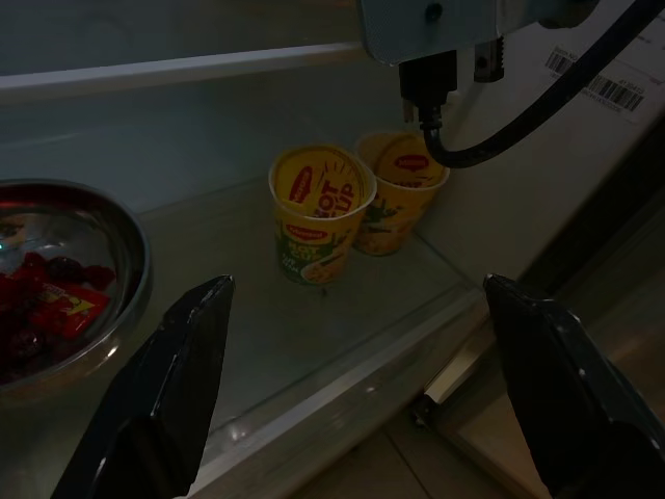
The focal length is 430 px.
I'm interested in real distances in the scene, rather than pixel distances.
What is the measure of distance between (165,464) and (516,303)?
0.07 meters

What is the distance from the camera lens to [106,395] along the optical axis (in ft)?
0.23

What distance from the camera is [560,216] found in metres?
0.35

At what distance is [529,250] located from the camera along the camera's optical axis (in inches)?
14.94

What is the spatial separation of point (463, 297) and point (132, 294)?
0.994 feet

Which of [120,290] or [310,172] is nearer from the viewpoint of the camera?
[120,290]

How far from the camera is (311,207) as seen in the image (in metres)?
0.36

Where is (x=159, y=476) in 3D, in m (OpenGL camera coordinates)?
(-0.029, -0.038, -0.070)

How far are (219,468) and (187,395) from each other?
244 mm

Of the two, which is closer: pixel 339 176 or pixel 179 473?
pixel 179 473

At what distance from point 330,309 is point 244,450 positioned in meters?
0.14

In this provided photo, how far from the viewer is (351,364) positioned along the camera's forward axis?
1.195 ft

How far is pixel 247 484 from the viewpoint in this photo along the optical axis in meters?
0.43

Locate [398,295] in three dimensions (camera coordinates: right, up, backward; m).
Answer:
(0.060, -0.049, -0.418)

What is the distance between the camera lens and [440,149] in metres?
0.19

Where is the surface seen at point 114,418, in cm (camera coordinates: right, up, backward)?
(-3.3, -2.6, -6.3)

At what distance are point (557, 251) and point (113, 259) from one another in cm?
35.7

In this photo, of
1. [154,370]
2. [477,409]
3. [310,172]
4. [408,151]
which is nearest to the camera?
[154,370]

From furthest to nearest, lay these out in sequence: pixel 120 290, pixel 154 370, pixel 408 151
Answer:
pixel 408 151 → pixel 120 290 → pixel 154 370

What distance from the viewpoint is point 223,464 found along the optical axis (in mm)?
283

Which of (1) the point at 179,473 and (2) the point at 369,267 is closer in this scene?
(1) the point at 179,473

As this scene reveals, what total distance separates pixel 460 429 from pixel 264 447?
387 mm

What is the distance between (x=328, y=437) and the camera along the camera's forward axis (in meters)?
0.51
